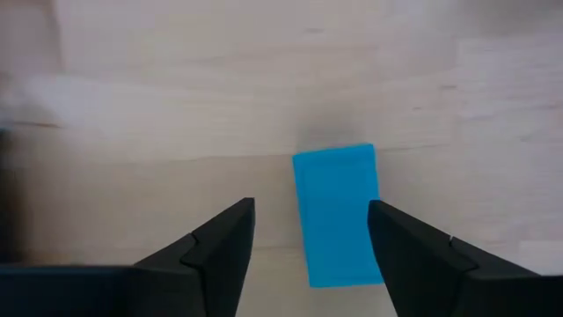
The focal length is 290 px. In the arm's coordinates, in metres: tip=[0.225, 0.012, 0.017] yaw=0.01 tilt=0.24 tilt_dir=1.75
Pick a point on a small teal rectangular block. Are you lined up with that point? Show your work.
Small teal rectangular block: at (335, 214)
Where the gripper would land: (308, 201)
Gap right in the picture ≈ 0.011 m
Gap up in the picture ≈ -0.005 m
Picture right, in the arm's axes = (cos(yaw), sin(yaw)) = (cos(0.01), sin(0.01)) = (1.000, 0.010)
Picture up, in the arm's axes = (-sin(yaw), cos(yaw)) = (-0.010, 1.000)
Move = gap right × picture right + gap up × picture up = 0.011 × (1.000, 0.010) + (-0.005) × (-0.010, 1.000) = (0.011, -0.005) m
Goal = tip + move = (0.225, 0.012) + (0.011, -0.005) = (0.236, 0.007) m
Length of the move = √(0.011² + (-0.005)²) = 0.012 m
Lined up (within 0.02 m)? 0.012 < 0.02, so yes
